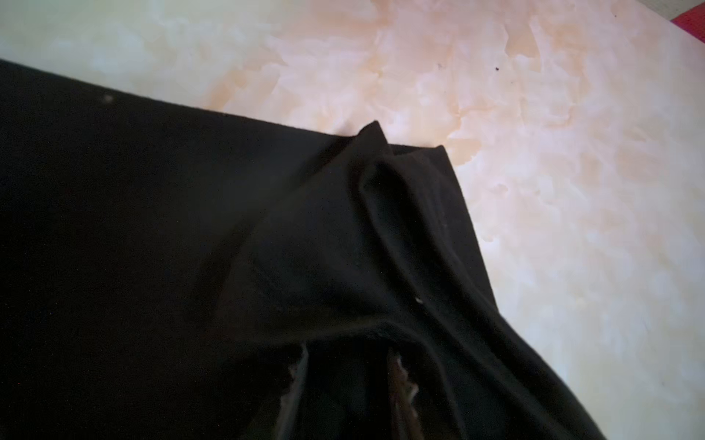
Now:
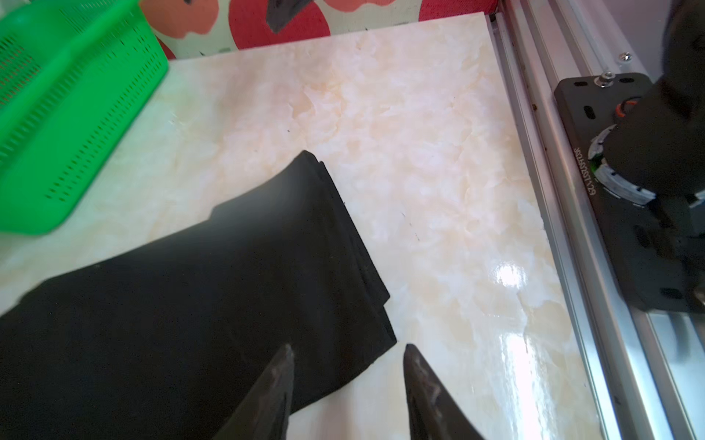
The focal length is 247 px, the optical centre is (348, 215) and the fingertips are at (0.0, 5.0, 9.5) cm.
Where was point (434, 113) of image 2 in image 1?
[701, 189]
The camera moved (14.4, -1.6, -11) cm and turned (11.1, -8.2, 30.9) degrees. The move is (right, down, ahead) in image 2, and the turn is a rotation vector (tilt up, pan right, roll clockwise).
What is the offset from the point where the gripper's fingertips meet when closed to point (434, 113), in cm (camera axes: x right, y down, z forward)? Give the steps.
In image 1: (701, 189)
Lens distortion: small
With the camera's turn undone = (701, 189) rotated by (-11.1, 8.2, -30.9) degrees = (728, 20)
Parallax in x = 728 - 434 = 294 px
Pixels from centre = 728 - 348 = 380 px
Depth = (focal length * move right - pixels from centre * move ahead) / parallax = (247 * 14.4 - 380 * (-11)) / 294 = (3556.8 - (-4180)) / 294 = 7736.8 / 294 = 26.3 cm
Right of the camera: about 9.2 cm
Down from the camera: about -10.3 cm
From the fingertips = (right, down, depth) - fingertips = (9.2, -10.3, 26.3) - (0.0, 5.0, 9.5) = (9.2, -15.3, 16.8) cm
Between the fingers? no
